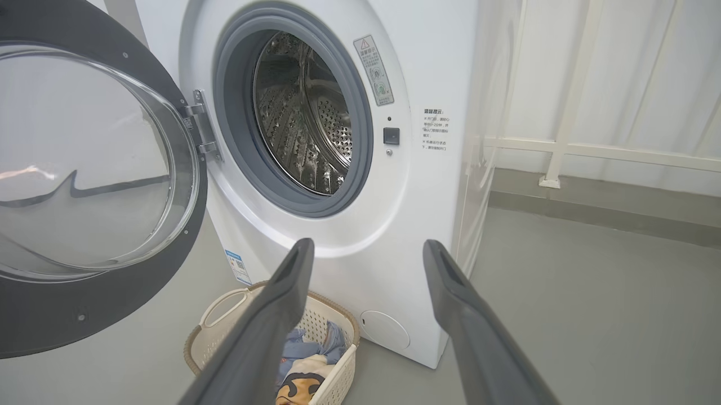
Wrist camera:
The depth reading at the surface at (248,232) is 64.2 cm.
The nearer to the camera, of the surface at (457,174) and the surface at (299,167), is the surface at (457,174).
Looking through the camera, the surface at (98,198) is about 45.0 cm away.
